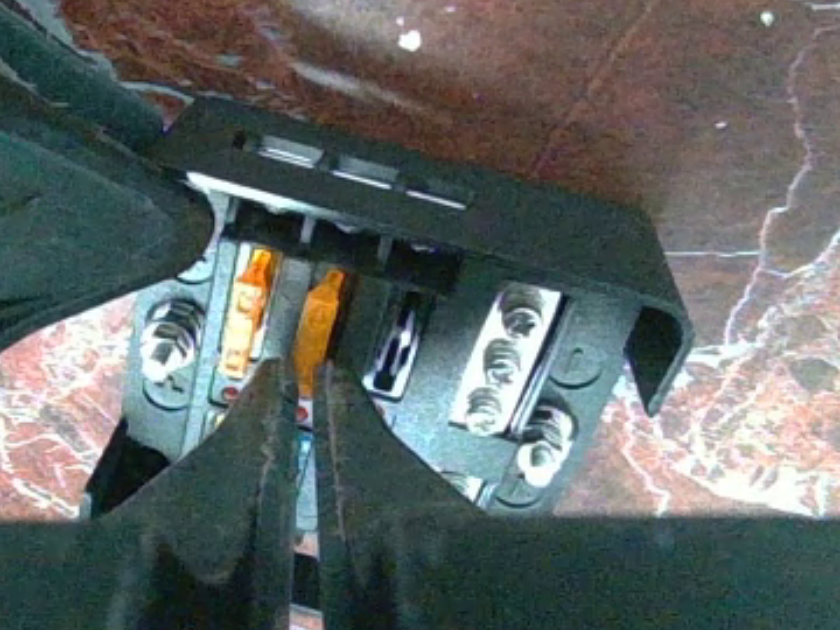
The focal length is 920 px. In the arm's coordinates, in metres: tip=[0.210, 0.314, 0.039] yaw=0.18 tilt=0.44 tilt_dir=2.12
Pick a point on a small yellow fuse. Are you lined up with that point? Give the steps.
Small yellow fuse: pixel (320, 306)
Spot straight below the gripper: (288, 348)
Offset right in the picture: about 0.006 m
Offset up in the picture: about 0.010 m
Picture right, in the arm's axes = (cos(yaw), sin(yaw)) = (cos(0.18), sin(0.18)) = (0.984, 0.179)
Picture up, in the arm's axes = (-sin(yaw), cos(yaw)) = (-0.179, 0.984)
Move = offset right * picture right + offset up * picture up = 0.006 * (0.984, 0.179) + 0.010 * (-0.179, 0.984) = (0.004, 0.011) m
Goal = tip + move = (0.210, 0.314) + (0.004, 0.011) = (0.214, 0.325) m
Length of the move = sqrt(0.004^2 + 0.011^2) = 0.012 m
Lined up (within 0.02 m)? 0.012 < 0.02, so yes
